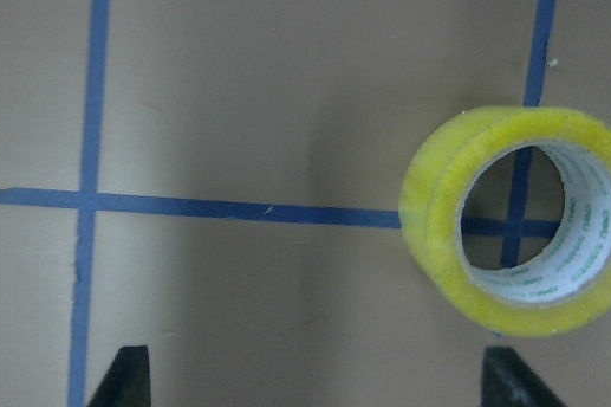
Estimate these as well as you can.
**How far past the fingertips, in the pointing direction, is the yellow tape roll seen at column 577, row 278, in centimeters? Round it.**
roughly 12 cm

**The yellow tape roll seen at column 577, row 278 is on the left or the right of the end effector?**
right

